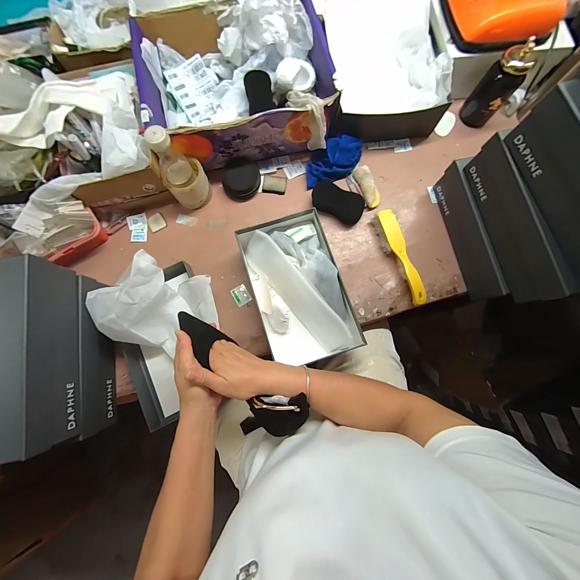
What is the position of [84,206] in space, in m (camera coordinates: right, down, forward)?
(-0.450, -0.182, 0.548)

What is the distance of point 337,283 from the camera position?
49.4 centimetres

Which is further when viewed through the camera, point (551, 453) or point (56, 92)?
point (551, 453)

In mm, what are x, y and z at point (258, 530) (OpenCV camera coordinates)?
(-28, 214, 223)

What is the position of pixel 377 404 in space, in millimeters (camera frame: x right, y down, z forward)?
(113, 149, 325)

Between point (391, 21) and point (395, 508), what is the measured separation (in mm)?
909

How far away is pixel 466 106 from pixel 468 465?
80.3 cm

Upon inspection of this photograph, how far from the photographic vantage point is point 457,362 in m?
0.90

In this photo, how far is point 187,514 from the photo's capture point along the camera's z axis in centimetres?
31.3

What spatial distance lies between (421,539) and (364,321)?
1.328 feet

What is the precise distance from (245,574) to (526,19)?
3.212 feet

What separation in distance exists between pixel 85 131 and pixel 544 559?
2.772 feet

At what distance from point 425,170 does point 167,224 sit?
0.66 meters

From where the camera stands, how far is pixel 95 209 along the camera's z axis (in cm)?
57.7

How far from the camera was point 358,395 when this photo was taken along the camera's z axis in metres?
0.34

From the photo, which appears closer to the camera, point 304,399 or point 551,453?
point 304,399

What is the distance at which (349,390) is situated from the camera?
0.34 meters

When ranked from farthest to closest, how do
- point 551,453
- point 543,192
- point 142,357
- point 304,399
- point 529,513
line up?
point 551,453, point 142,357, point 543,192, point 304,399, point 529,513

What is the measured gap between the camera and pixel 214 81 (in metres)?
0.63

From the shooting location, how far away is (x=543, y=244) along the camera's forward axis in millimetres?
399

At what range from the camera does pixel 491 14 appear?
1.673ft

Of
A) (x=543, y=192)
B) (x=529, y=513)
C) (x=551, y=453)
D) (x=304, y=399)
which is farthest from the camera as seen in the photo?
(x=551, y=453)

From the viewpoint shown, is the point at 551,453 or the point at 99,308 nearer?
the point at 99,308
